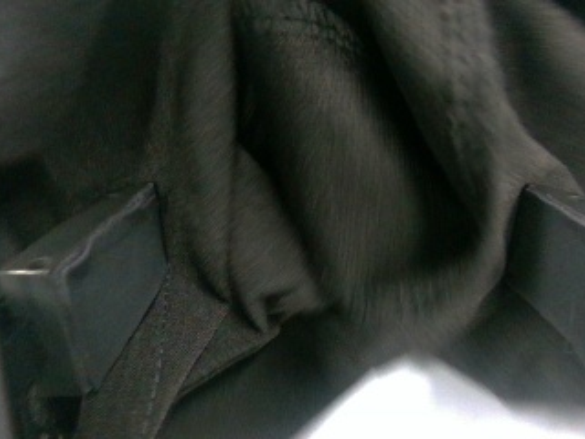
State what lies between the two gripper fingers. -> Folded dark fabric
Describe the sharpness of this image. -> Blurry and grainy
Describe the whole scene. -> Dark, crumpled fabric with visible stitched seams fills most of the view. A dark gripper finger shows at the left edge and another at the right edge. A bright white, overexposed shape is at the bottom.
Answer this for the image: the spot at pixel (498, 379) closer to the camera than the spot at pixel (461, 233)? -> no
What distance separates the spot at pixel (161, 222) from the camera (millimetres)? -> approx. 110 mm
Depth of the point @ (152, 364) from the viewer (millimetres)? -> approx. 103 mm
